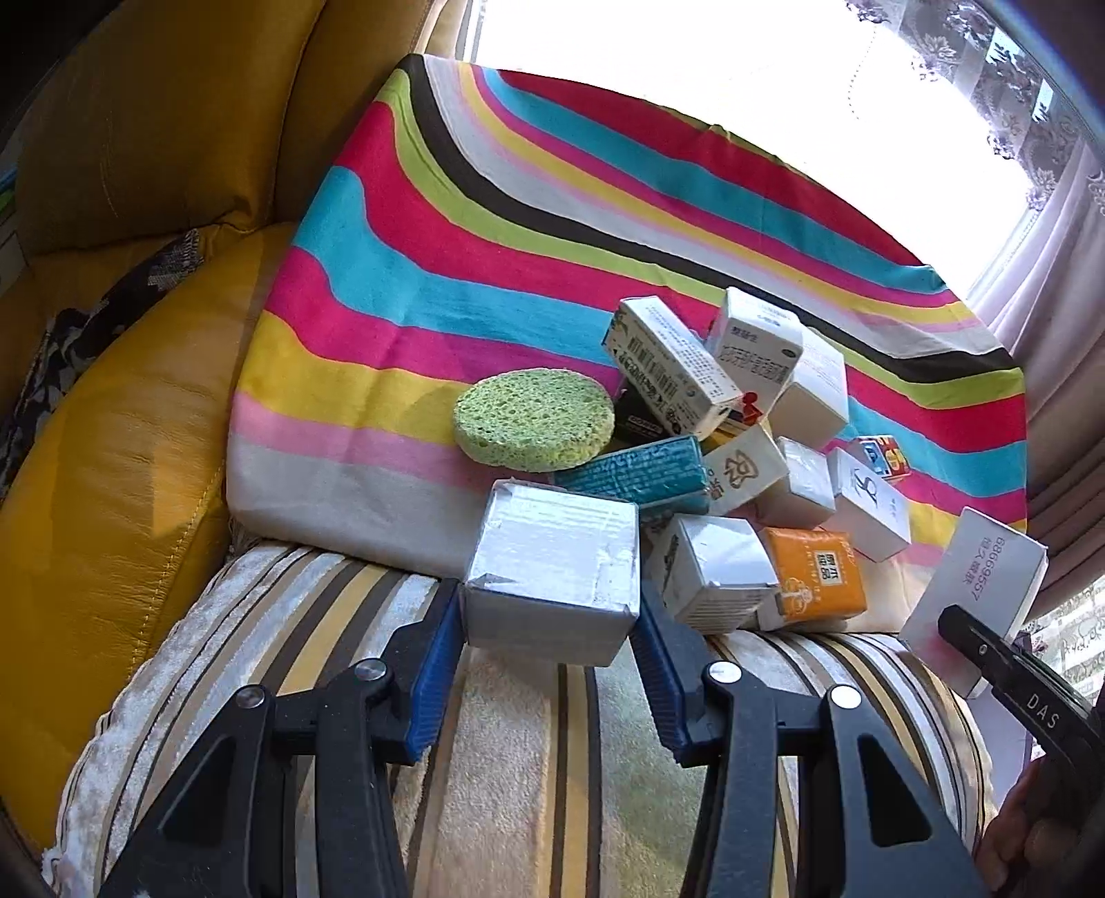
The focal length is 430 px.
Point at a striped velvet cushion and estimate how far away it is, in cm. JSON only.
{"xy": [546, 787], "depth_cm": 9.2}
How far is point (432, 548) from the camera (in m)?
0.19
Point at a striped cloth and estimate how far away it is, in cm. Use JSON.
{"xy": [477, 232], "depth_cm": 32.2}
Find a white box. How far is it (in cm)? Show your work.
Location: (554, 568)
Edges: (472, 558), (639, 590)
Span in the image = sqrt((639 - 472)**2 + (590 - 558)**2) = 170 px
True span ~ 4.2 cm
Distance = focal length * true span / span in the image = 430 * 4.2 / 170 = 10.6 cm
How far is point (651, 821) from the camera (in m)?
0.09
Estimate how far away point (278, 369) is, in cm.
19.9
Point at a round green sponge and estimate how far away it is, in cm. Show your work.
Location: (535, 419)
Edges: (454, 419), (613, 419)
Span in the image = 613 - 454 = 159 px
True span ~ 7.4 cm
Distance = focal length * true span / span in the image = 430 * 7.4 / 159 = 20.0 cm
